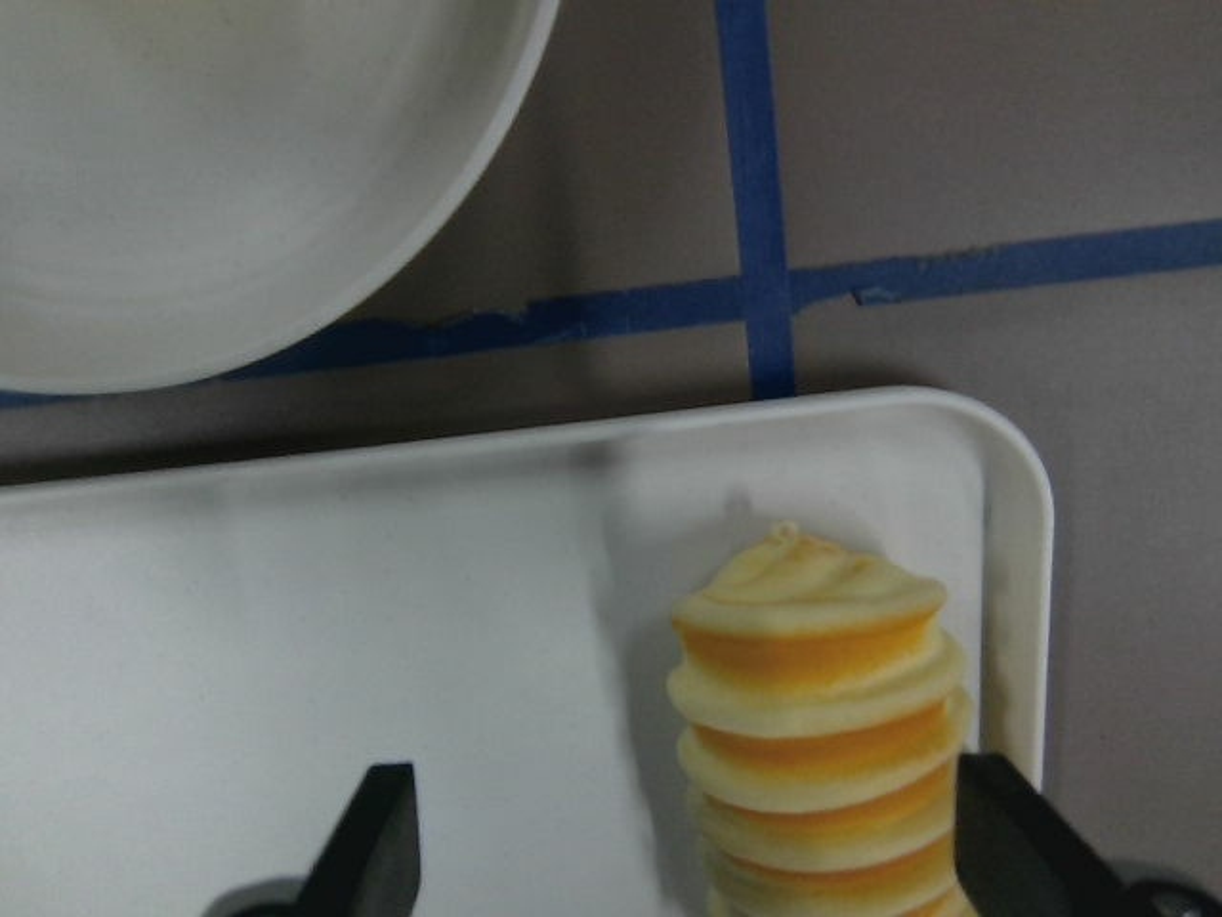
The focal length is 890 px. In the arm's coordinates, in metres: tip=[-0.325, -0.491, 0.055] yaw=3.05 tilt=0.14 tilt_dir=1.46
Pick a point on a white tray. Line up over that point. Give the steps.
White tray: at (235, 635)
Where the gripper would land: (669, 681)
Offset right in the picture ≈ -0.104 m
Offset up in the picture ≈ 0.004 m
Picture right, in the arm's axes = (cos(yaw), sin(yaw)) = (cos(3.05), sin(3.05)) = (-0.996, 0.091)
Picture up, in the arm's axes = (-sin(yaw), cos(yaw)) = (-0.091, -0.996)
Move = offset right · picture right + offset up · picture up = -0.104 · (-0.996, 0.091) + 0.004 · (-0.091, -0.996) = (0.103, -0.013) m
New position = tip + move = (-0.325, -0.491) + (0.103, -0.013) = (-0.222, -0.504) m
Length of the move = √(0.103² + (-0.013)²) = 0.104 m
Lined up to begin with (within 0.02 m)? 0.104 ≥ 0.02, so no
